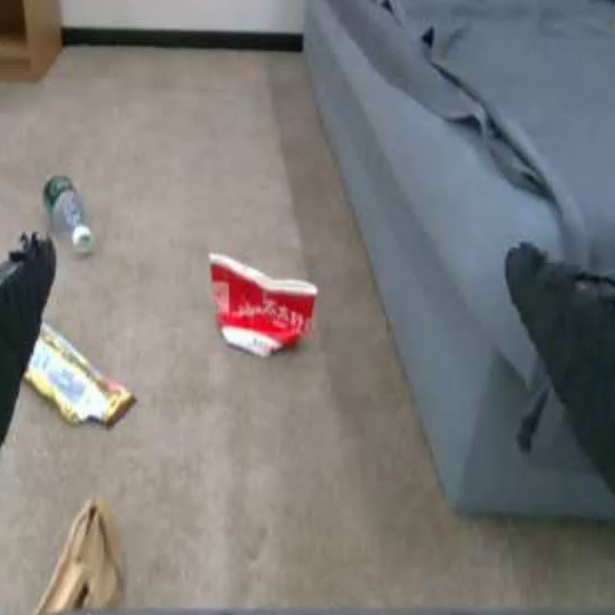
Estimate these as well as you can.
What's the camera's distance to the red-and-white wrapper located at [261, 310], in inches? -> Close to 30.9 in.
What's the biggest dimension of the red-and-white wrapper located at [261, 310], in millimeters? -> Looks like 152 mm.
